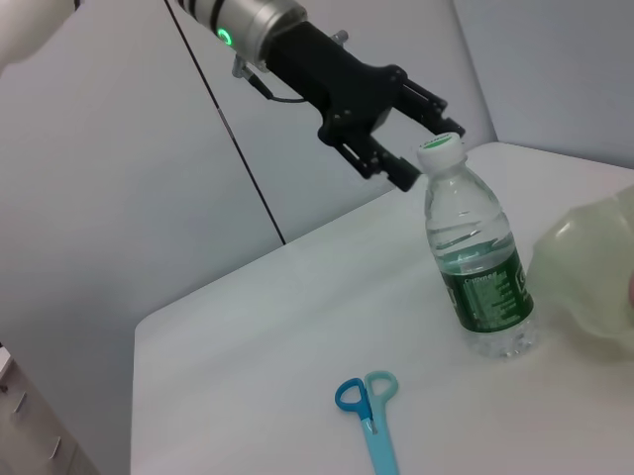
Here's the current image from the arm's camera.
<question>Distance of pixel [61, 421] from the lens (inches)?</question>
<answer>~33.8 inches</answer>
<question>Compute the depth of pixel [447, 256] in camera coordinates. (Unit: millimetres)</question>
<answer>~440 millimetres</answer>
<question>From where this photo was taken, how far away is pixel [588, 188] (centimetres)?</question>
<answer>~65.5 centimetres</answer>
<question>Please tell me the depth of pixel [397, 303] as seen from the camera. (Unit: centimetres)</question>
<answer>~60.1 centimetres</answer>
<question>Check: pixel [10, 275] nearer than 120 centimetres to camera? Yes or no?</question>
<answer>yes</answer>
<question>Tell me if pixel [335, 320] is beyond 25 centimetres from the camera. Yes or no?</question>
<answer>yes</answer>
